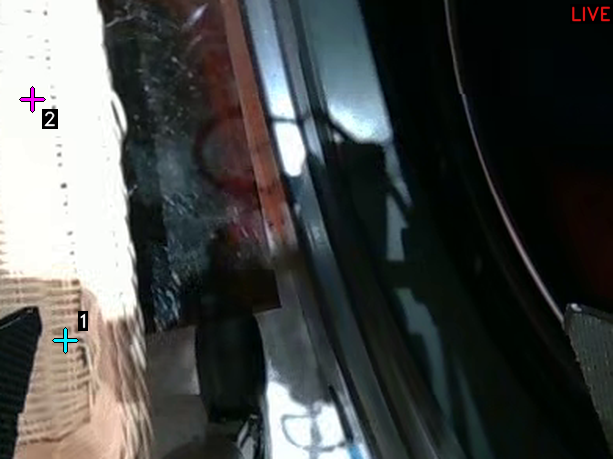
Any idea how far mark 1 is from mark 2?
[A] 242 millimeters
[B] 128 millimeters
[B]
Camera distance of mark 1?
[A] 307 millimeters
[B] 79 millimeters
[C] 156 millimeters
[A]
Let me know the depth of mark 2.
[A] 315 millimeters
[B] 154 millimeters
[A]
